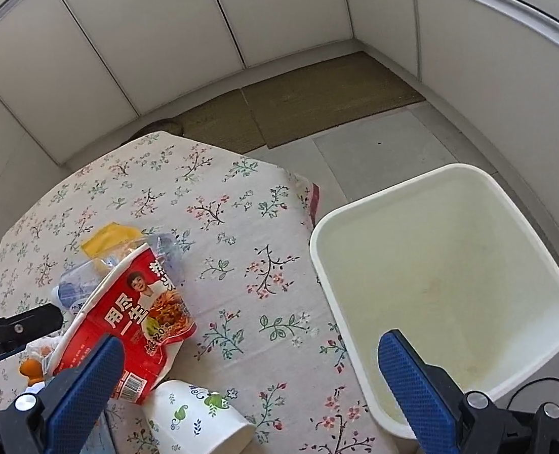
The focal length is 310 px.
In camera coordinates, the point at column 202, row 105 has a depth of 105.1 centimetres.
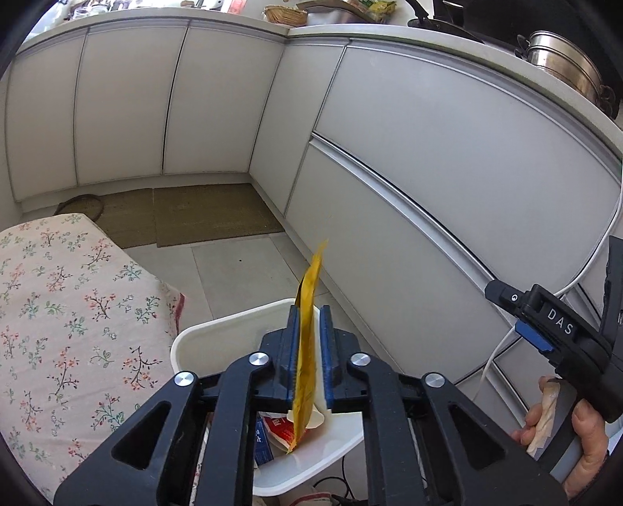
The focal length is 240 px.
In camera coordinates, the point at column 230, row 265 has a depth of 72.5 centimetres.
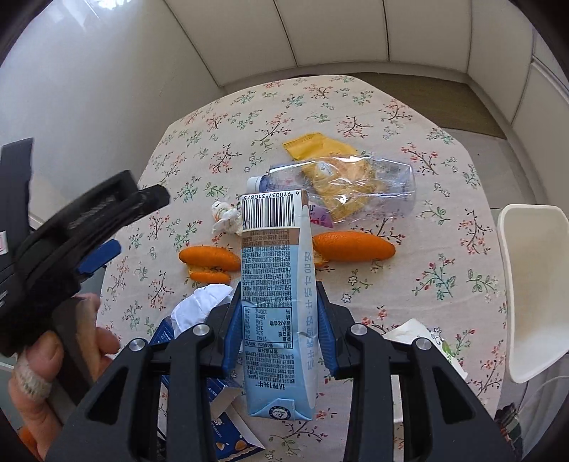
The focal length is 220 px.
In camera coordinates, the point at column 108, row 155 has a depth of 43.0 centimetres.
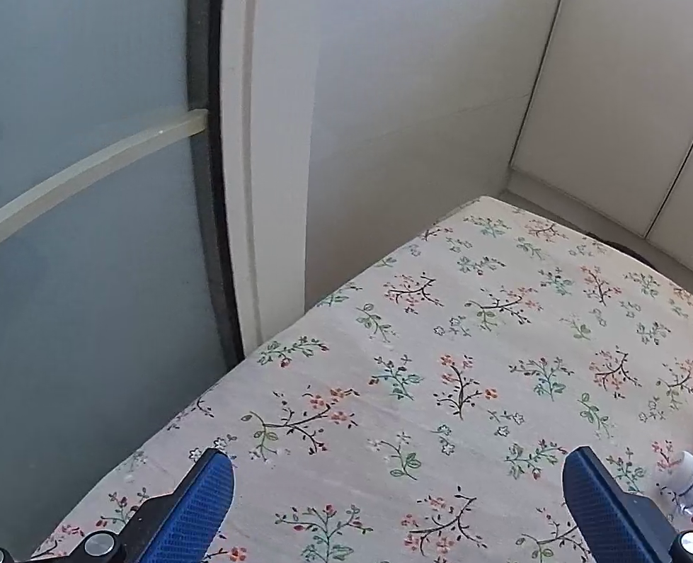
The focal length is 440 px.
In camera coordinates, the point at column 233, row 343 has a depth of 35.1 centimetres.
